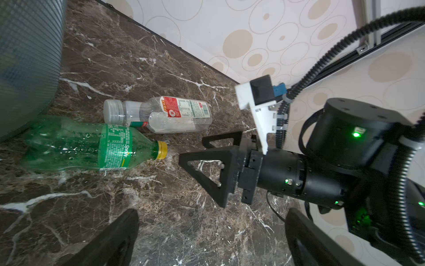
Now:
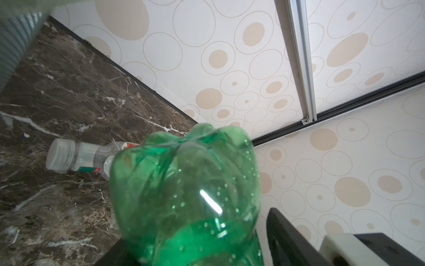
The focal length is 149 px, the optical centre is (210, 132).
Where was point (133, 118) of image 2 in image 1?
[166, 75]
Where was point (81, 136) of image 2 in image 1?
[128, 96]
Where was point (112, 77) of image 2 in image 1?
[139, 37]
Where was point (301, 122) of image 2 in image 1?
[356, 51]
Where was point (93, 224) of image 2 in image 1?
[155, 165]
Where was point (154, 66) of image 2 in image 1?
[175, 17]
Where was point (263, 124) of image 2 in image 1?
[304, 64]
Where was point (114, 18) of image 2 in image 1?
out of view
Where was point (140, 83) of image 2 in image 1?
[165, 40]
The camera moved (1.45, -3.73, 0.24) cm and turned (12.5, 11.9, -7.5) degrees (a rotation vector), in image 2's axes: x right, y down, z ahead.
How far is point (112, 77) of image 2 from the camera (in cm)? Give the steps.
Match in image 1: (139, 37)
Lens distortion: small, but non-square pixels can throw off triangulation
Depth ≈ 35.9 cm
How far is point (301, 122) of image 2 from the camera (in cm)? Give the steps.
Match in image 1: (356, 51)
Lens distortion: small, but non-square pixels can throw off triangulation
Depth ≈ 76.4 cm
